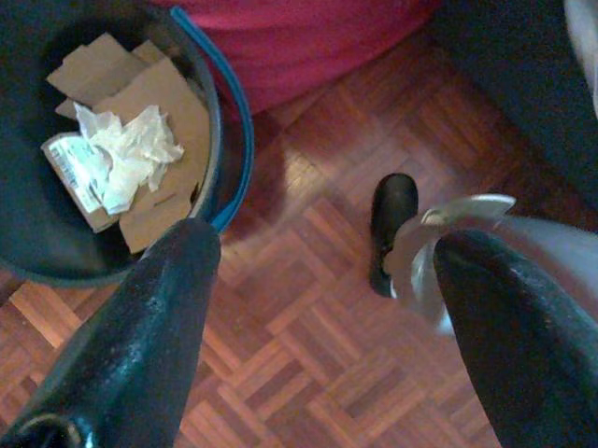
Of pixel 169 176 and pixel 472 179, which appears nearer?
pixel 169 176

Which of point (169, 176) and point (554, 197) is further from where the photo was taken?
point (554, 197)

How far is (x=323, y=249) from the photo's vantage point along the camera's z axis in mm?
636

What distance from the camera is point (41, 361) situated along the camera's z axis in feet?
2.278

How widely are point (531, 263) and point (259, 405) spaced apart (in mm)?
679

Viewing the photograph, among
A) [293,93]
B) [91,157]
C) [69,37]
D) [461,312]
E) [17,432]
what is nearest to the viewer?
[17,432]

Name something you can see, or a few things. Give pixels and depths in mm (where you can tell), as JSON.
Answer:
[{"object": "black shoe", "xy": [391, 225]}, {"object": "wooden floor", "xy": [309, 309], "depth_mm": 644}, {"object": "dark bin", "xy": [112, 150], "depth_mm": 493}]

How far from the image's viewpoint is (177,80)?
45.7 centimetres

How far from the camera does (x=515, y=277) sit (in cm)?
7.1

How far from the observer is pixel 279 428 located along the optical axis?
0.663m

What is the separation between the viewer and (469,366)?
0.084 m

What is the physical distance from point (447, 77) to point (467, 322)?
604 millimetres

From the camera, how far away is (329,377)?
2.123ft

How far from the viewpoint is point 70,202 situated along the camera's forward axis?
0.489 meters

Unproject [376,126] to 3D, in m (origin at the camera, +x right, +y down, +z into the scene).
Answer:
(0.125, -0.159, 0.613)

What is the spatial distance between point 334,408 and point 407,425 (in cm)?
12.7

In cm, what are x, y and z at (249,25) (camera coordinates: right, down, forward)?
(-5.1, -20.4, 38.4)
